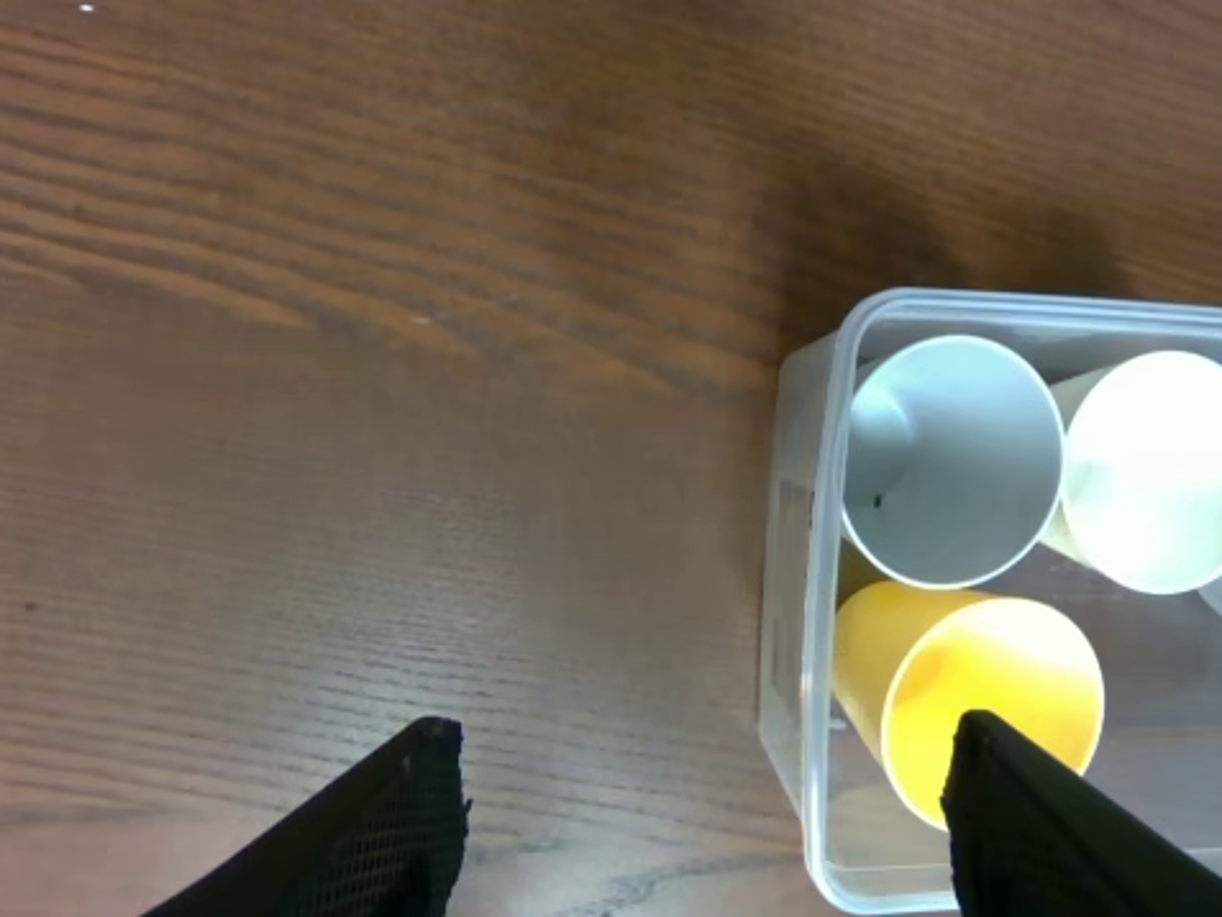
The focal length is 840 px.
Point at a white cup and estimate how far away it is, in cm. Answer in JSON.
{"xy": [1169, 444], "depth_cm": 28.1}
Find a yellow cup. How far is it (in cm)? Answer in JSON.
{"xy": [964, 662], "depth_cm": 31.7}
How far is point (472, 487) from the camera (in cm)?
31.4
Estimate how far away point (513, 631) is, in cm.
32.1
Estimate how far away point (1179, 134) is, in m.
0.362
